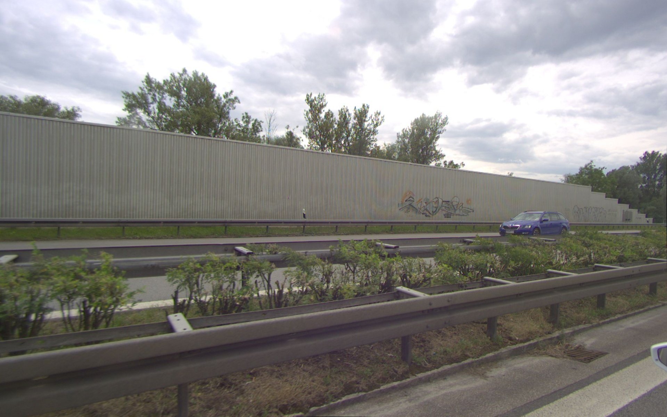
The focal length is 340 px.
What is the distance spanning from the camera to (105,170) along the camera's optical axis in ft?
47.4

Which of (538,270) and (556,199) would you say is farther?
(556,199)

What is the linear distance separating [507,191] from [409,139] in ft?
92.5

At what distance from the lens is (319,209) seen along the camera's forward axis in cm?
2004

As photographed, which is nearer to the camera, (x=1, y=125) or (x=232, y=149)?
(x=1, y=125)

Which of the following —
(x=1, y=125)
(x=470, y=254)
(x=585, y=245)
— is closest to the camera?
(x=470, y=254)

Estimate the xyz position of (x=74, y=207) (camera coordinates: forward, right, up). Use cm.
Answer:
(1399, -1069, 15)

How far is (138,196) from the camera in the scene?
15146 millimetres

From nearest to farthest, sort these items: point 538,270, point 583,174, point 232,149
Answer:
1. point 538,270
2. point 232,149
3. point 583,174

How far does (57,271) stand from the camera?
2608 mm

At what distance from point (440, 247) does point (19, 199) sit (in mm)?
15890

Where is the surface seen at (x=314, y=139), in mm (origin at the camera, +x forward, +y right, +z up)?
(51335, -3279, 10336)

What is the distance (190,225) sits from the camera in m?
15.9

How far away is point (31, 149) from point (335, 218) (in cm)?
1307

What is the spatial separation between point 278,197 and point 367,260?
50.2 feet

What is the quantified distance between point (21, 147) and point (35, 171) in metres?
0.97

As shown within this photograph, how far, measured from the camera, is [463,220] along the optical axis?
24.3 m

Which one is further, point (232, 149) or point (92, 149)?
point (232, 149)

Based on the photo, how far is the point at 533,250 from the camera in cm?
543

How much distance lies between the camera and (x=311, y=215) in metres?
19.8

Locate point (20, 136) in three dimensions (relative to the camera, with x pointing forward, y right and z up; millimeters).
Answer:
(13018, -12005, 2711)

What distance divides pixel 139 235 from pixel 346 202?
11.3 m

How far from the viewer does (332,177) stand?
20364 mm
